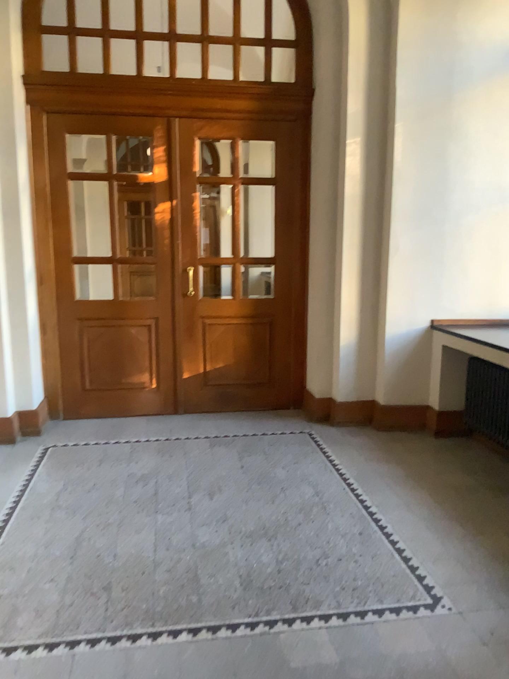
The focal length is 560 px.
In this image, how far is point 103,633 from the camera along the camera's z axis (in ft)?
7.49

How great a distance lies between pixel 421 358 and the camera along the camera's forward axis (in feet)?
15.5

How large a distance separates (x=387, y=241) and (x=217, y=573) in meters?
3.00

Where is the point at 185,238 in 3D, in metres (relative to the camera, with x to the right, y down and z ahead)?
(-0.60, -0.83, 5.00)

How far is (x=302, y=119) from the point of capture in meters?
4.94

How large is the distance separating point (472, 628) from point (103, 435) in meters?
3.17

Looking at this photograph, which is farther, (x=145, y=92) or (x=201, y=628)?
(x=145, y=92)

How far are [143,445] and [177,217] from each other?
197 cm

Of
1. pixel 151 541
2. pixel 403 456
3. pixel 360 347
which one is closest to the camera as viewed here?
pixel 151 541

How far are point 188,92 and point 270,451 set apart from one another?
3.03m

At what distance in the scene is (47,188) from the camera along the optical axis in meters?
4.73

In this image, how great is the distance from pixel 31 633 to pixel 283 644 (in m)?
1.02

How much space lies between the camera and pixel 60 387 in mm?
4953

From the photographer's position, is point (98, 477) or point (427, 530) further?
point (98, 477)

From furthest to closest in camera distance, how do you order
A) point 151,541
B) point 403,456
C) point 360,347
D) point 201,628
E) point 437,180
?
point 360,347 → point 437,180 → point 403,456 → point 151,541 → point 201,628

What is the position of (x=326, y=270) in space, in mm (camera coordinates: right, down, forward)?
(624, -528, 4848)

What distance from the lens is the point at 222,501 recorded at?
346 cm

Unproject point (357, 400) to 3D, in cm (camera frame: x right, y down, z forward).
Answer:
(91, 59, 490)

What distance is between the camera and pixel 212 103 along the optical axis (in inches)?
189

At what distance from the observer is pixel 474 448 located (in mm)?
4359

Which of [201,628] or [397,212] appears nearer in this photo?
[201,628]

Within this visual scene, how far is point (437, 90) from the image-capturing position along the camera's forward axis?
439 centimetres

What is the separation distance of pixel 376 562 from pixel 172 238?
321 cm
